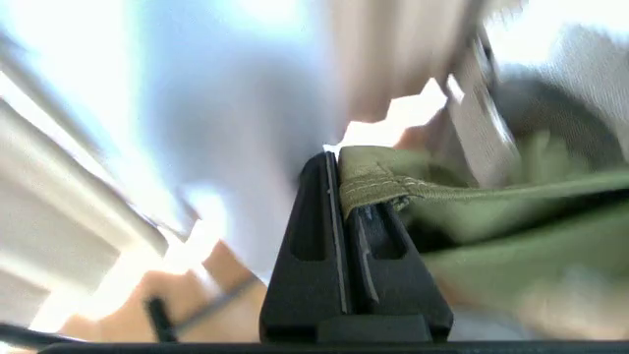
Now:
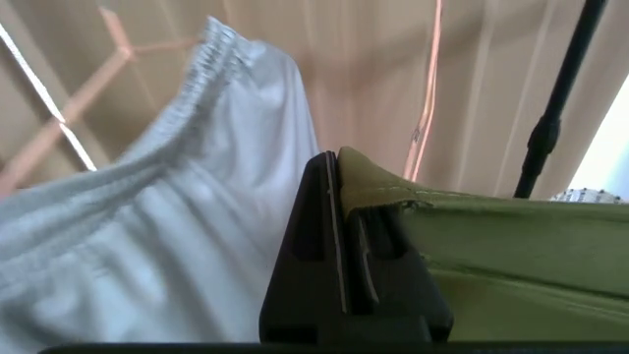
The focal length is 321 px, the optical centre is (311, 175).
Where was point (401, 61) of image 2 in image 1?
out of view
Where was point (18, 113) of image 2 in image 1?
out of view
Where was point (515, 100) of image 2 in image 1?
out of view
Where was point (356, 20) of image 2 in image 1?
out of view
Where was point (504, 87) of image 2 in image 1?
out of view
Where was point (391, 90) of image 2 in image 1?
out of view
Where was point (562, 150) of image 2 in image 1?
out of view
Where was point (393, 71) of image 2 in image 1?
out of view
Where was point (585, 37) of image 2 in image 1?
out of view
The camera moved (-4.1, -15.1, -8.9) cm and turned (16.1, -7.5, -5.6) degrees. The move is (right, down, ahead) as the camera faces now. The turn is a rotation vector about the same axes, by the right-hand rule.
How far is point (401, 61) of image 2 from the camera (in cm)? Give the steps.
In image 1: out of view, so can't triangulate
Depth by eye ≈ 53.4 cm
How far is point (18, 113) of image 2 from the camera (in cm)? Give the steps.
In image 1: out of view, so can't triangulate
Depth by eye ≈ 36.3 cm
